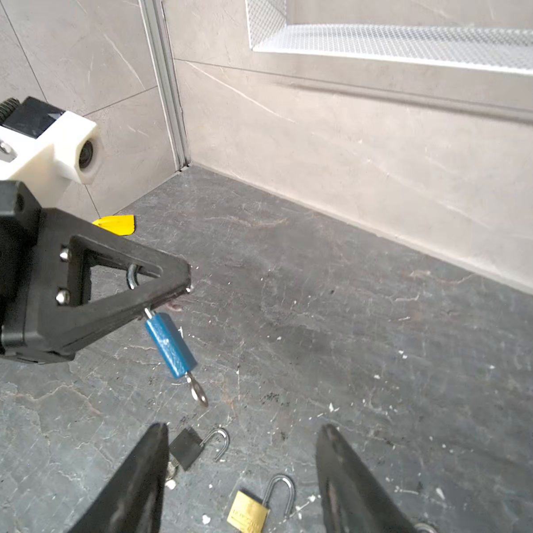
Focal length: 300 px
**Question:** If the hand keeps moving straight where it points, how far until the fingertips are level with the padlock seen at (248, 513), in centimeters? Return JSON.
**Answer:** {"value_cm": 10.3}

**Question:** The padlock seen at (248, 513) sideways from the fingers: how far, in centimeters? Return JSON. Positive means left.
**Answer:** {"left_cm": -0.8}

